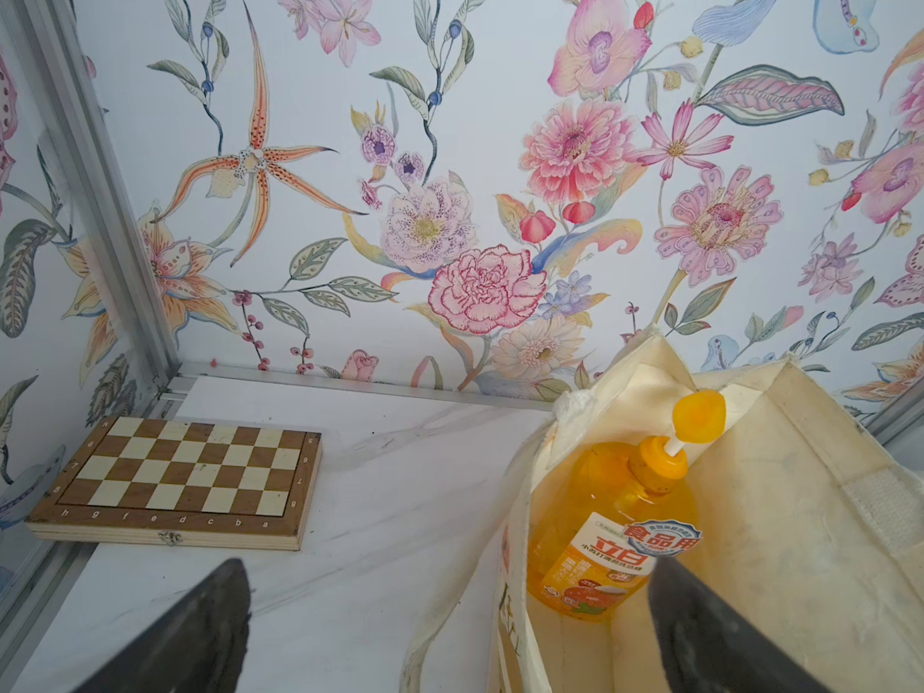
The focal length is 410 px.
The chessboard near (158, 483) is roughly 12.9 cm across.
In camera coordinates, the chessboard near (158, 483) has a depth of 41.1 cm.
